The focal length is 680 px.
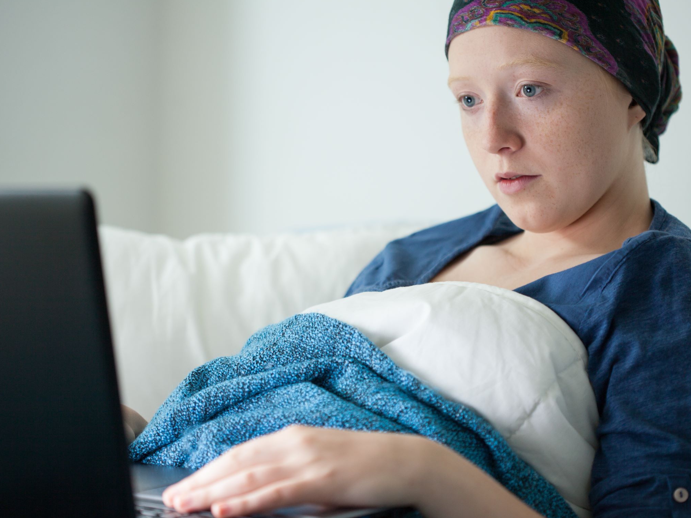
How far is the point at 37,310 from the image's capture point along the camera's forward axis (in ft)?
1.37

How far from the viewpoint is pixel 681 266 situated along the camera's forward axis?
77cm

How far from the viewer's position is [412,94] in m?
1.85

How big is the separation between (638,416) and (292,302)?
0.83 meters

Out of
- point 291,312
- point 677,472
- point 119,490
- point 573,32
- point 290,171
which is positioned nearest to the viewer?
point 119,490

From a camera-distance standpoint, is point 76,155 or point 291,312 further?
point 76,155

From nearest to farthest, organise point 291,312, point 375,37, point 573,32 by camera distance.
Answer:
point 573,32
point 291,312
point 375,37

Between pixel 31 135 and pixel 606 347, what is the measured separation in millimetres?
2080

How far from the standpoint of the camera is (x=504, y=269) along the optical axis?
43.5 inches

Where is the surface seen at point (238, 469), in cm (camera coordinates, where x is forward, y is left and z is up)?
(55, 9, -17)

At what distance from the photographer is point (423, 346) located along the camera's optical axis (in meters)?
0.72

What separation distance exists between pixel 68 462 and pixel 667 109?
965 millimetres

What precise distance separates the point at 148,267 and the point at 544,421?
0.96 metres

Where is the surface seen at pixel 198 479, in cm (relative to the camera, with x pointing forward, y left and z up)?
(55, 12, -18)

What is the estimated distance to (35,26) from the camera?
2.27 meters

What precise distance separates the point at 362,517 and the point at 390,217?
1.48 m

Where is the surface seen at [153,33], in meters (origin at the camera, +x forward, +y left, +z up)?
(2.63, 0.74, 0.87)

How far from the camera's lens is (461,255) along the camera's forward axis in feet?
3.89

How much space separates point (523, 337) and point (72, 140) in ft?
6.88

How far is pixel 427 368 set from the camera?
71 cm

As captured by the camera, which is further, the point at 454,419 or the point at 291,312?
the point at 291,312

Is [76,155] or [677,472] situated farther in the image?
[76,155]

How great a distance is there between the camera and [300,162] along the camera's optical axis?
2.22 m
